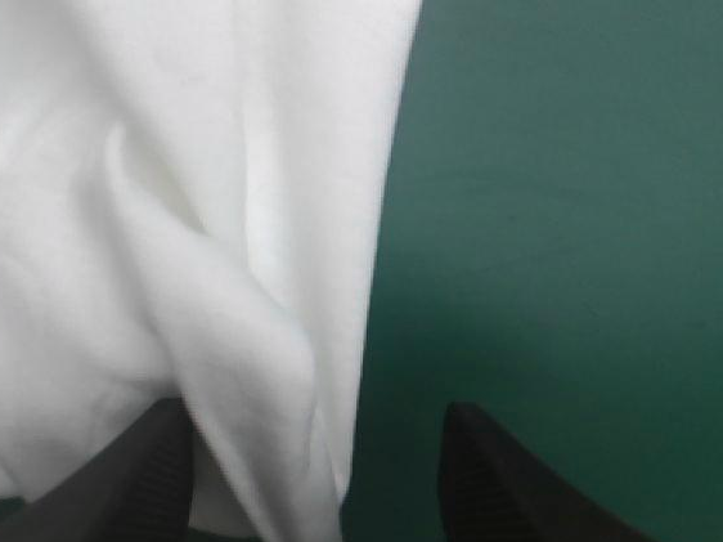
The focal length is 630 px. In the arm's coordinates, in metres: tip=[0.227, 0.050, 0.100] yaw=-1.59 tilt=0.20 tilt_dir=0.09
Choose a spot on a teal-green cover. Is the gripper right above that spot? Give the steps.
Teal-green cover: at (543, 193)
Where the gripper would land: (316, 446)
Error right in the picture: about 0.048 m
Error up in the picture: about 0.049 m
Picture right, in the arm's axes = (cos(yaw), sin(yaw)) = (cos(-1.59), sin(-1.59)) = (-0.019, -1.000)
Picture up, in the arm's axes = (-sin(yaw), cos(yaw)) = (1.000, -0.019)
Move = error right * picture right + error up * picture up = 0.048 * (-0.019, -1.000) + 0.049 * (1.000, -0.019) = (0.048, -0.049) m
New position = tip + move = (0.227, 0.050) + (0.048, -0.049) = (0.275, 0.001) m
Distance to move = sqrt(0.048^2 + (-0.049)^2) = 0.069 m
Lined up (within 0.02 m)? 0.069 >= 0.02, so no
